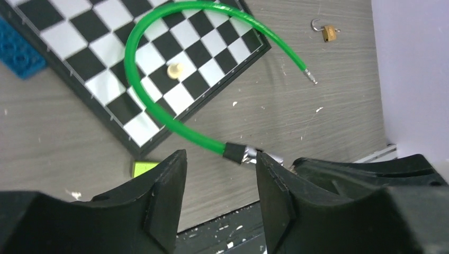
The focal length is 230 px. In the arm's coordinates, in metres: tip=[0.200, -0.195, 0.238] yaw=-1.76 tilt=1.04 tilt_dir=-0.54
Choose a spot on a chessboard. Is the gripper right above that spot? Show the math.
Chessboard: at (77, 30)
Spot straight below the gripper: (150, 149)
Gap right in the image ≈ -0.094 m
Gap up in the image ≈ 0.149 m
Image right, in the arm's axes = (cos(yaw), sin(yaw)) = (cos(-1.76), sin(-1.76)) = (-0.188, -0.982)
Image up, in the arm's axes = (-sin(yaw), cos(yaw)) = (0.982, -0.188)
Move = gap right × image right + gap up × image up = -0.094 × (-0.188, -0.982) + 0.149 × (0.982, -0.188) = (0.164, 0.064) m
Goal = tip + move = (0.200, -0.195) + (0.164, 0.064) = (0.364, -0.131) m
Distance to move = √(0.164² + 0.064²) = 0.176 m
Lined up (within 0.02 m)? 0.176 ≥ 0.02, so no
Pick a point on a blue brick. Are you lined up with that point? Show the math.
Blue brick: at (20, 57)
Spot straight below the gripper: (150, 149)
Gap right in the image ≈ -0.145 m
Gap up in the image ≈ 0.105 m
Image right, in the arm's axes = (cos(yaw), sin(yaw)) = (cos(-1.76), sin(-1.76)) = (-0.188, -0.982)
Image up, in the arm's axes = (-sin(yaw), cos(yaw)) = (0.982, -0.188)
Move = gap right × image right + gap up × image up = -0.145 × (-0.188, -0.982) + 0.105 × (0.982, -0.188) = (0.130, 0.123) m
Goal = tip + move = (0.200, -0.195) + (0.130, 0.123) = (0.330, -0.072) m
Distance to move = √(0.130² + 0.123²) = 0.179 m
Lined up (within 0.02 m)? 0.179 ≥ 0.02, so no
